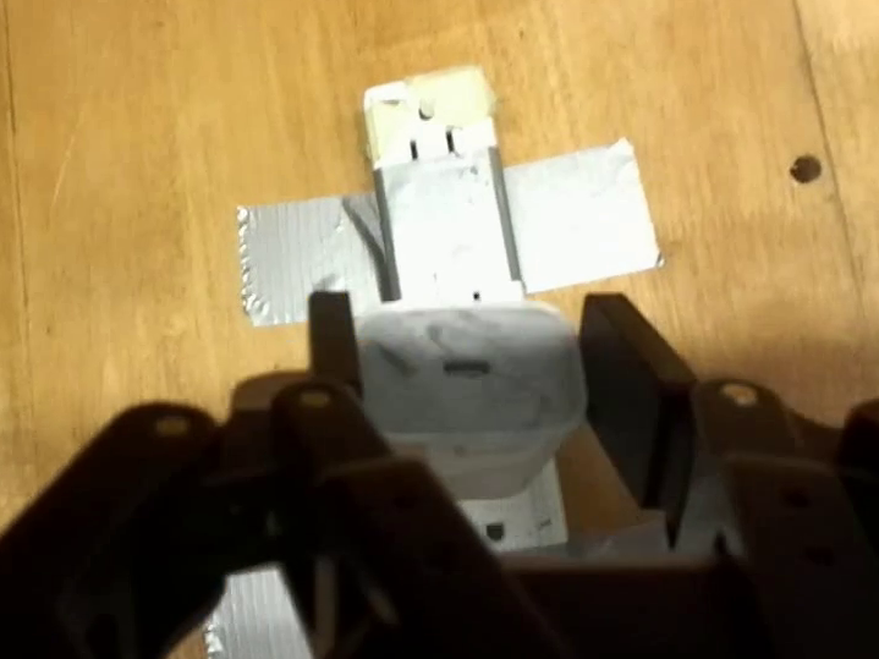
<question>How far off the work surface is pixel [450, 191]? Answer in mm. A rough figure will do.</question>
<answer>28</answer>
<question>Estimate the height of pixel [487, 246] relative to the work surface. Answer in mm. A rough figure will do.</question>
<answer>29</answer>
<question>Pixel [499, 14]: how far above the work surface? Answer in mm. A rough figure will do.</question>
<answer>0</answer>
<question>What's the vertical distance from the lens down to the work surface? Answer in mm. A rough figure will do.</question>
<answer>328</answer>
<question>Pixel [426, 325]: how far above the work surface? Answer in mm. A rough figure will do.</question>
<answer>163</answer>
